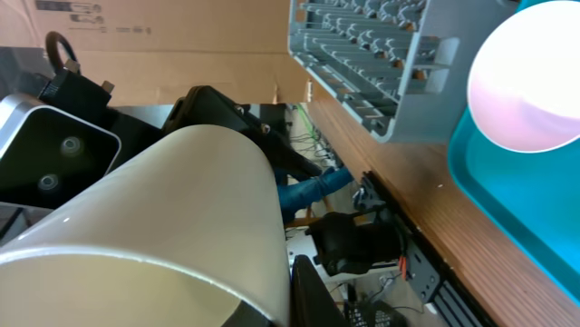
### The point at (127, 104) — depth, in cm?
Approximately 77.5 cm

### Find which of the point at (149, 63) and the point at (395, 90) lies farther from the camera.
The point at (149, 63)

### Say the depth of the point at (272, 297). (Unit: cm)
Approximately 6.5 cm

